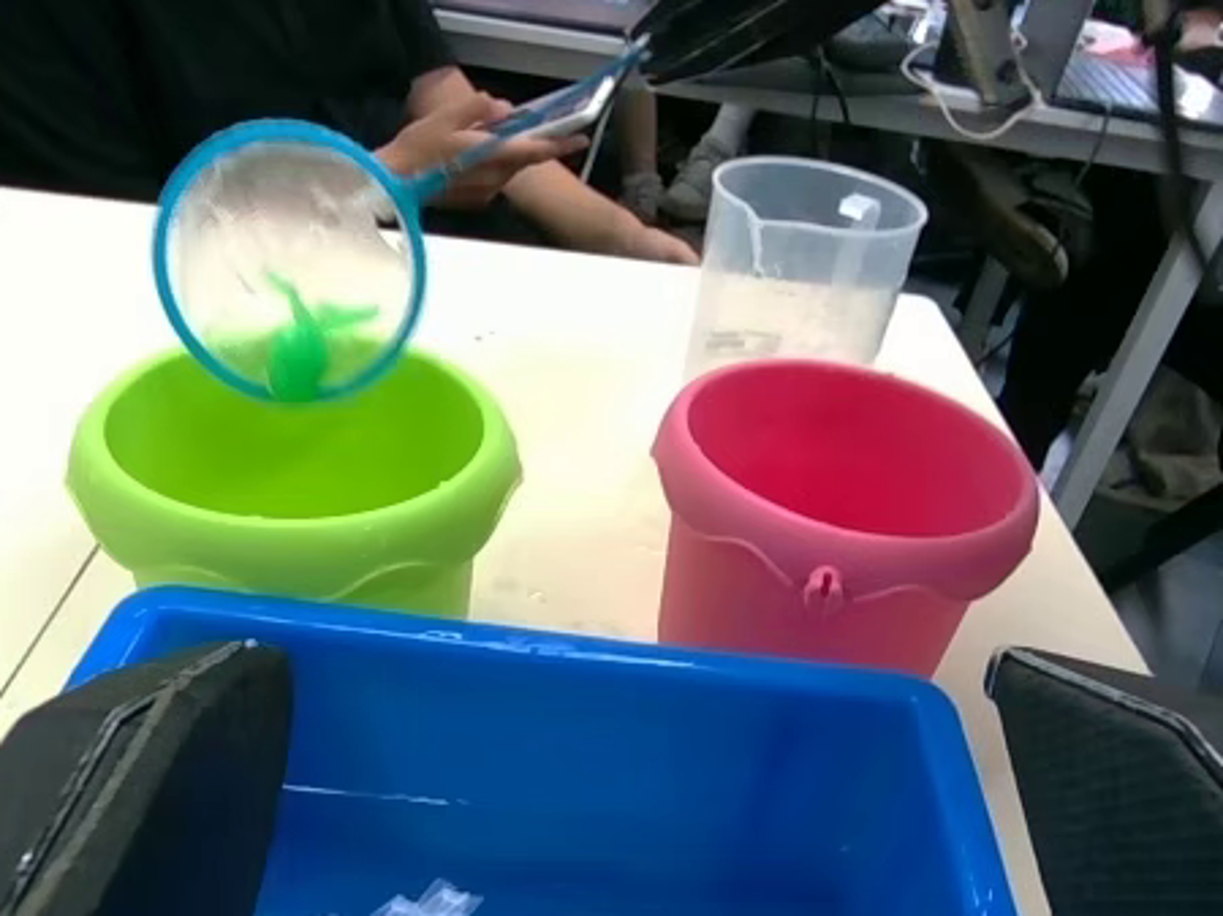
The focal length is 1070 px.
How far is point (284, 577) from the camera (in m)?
0.27
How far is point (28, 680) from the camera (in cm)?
32.2
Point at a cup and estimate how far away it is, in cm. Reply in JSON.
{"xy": [811, 256], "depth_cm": 44.0}
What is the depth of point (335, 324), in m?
0.30
